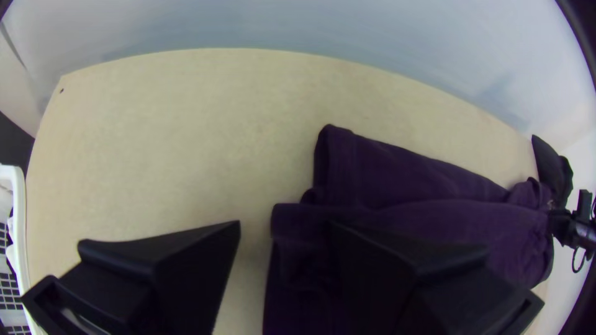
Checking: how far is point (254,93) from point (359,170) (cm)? 9.4 cm.
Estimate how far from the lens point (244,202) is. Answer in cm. 13.0 cm.
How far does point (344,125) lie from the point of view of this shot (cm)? 15.7 cm.
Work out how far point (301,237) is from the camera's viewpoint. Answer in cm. 11.3 cm.
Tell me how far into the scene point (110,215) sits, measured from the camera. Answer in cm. 11.2 cm.
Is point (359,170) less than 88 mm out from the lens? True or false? False.
